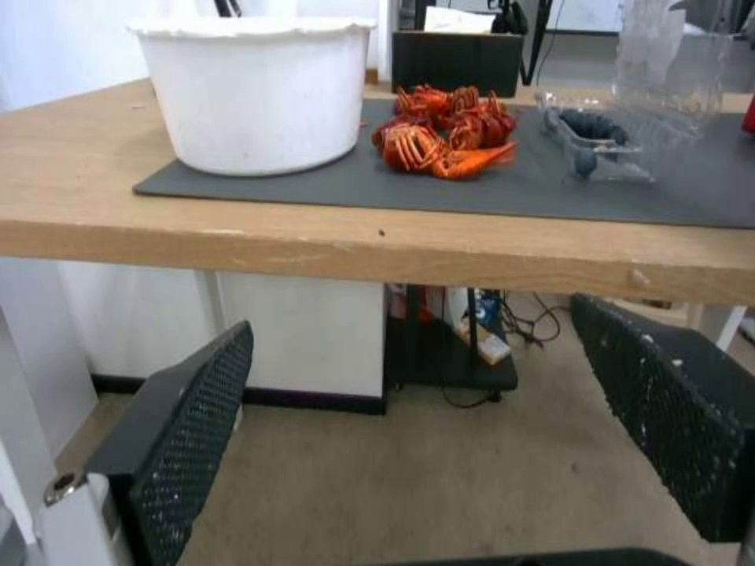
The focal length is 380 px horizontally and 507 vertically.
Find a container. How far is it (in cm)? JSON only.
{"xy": [260, 93], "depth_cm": 31.2}
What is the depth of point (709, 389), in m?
0.07
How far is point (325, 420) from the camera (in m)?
1.20
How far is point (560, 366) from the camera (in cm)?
138.7
